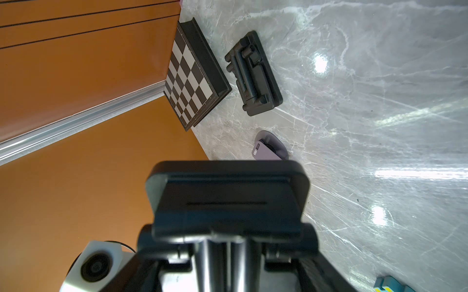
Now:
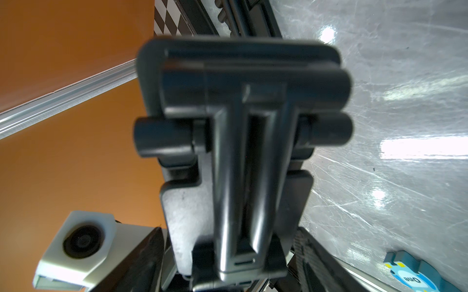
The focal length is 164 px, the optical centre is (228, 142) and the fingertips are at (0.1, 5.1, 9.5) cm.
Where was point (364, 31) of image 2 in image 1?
[340, 94]
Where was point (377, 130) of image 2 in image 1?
[357, 167]
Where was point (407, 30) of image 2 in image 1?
[370, 98]
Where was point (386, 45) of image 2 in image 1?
[357, 107]
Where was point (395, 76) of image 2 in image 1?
[366, 129]
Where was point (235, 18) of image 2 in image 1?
[241, 71]
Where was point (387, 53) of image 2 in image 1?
[358, 112]
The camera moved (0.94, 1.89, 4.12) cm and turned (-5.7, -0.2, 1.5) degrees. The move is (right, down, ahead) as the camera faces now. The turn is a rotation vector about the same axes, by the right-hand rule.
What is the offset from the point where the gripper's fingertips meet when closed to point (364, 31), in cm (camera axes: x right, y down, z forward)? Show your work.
In image 1: (340, 94)
Lens distortion: small, but non-square pixels can throw off triangulation
Depth by eye ≈ 15.3 cm
Right of the camera ≈ 12.7 cm
Down from the camera ≈ -9.6 cm
Offset = (right, down, depth) - fingertips = (12.7, -9.6, 15.3) - (0.1, 5.1, 9.5) = (12.6, -14.7, 5.8) cm
Between the fingers? no
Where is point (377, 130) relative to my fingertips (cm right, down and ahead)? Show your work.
In image 1: (357, 167)
Lens distortion: small
Corrected for the turn = (357, 167) rotated by (5.7, 0.2, -1.5) degrees = (357, 147)
Shift in x = 357 - 377 = -20 px
Pixels from centre = 357 - 228 = 129 px
Depth = (focal length · move right - pixels from centre · move ahead) / shift = (164 · 0.94 - 129 · 4.12) / (-20) = (154.16 - 531.48) / (-20) = -377.32 / (-20) = 18.9 cm
Right of the camera = (x - centre x) · depth / focal length = (377 - 228) · 18.9 / 164 = 17.2 cm
Down from the camera = (y - centre y) · depth / focal length = (130 - 142) · 18.9 / 164 = -1.4 cm
Offset = (right, down, depth) - fingertips = (17.2, -1.4, 18.9) - (0.1, 5.1, 9.5) = (17.1, -6.5, 9.4) cm
Between the fingers? no
